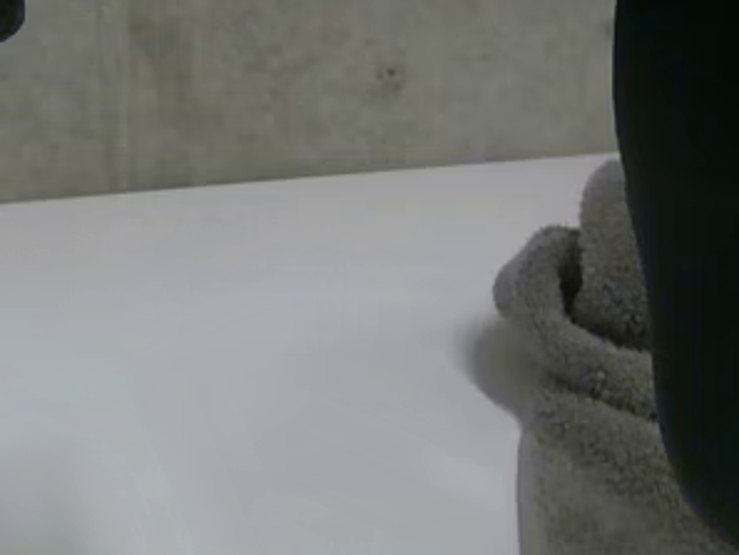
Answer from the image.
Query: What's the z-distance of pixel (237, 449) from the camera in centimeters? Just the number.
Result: 38.2
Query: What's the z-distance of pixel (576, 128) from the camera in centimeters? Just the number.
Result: 86.7
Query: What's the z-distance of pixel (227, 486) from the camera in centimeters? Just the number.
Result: 35.6
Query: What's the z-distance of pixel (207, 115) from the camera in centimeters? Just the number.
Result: 72.5
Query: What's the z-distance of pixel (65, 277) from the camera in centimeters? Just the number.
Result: 55.5
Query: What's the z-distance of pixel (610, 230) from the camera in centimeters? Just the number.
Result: 38.7
